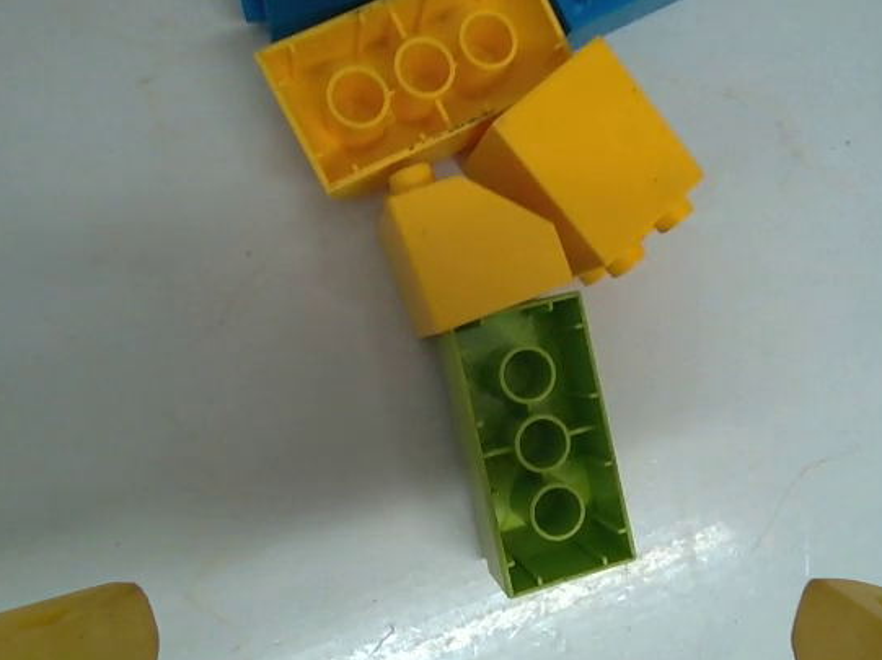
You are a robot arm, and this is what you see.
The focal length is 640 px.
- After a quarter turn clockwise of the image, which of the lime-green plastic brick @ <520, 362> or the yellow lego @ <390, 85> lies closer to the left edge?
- the lime-green plastic brick
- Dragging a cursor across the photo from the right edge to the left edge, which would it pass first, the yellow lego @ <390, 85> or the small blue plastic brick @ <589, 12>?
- the small blue plastic brick
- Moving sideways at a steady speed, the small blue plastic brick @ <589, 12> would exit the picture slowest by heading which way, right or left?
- left
